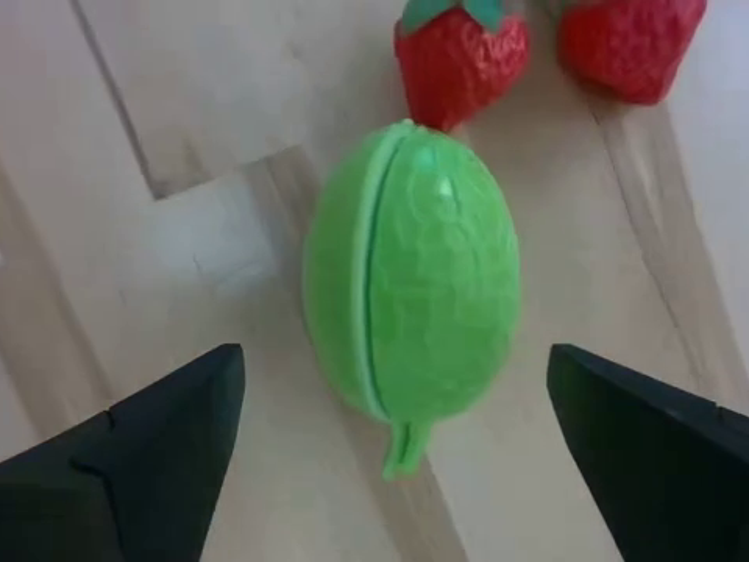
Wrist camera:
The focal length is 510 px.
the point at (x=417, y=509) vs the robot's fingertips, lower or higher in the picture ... lower
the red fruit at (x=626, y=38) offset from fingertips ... right 5.2 cm, up 6.7 cm and forward 3.7 cm
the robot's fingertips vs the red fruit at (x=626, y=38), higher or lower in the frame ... lower
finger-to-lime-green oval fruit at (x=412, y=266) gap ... 2.2 cm
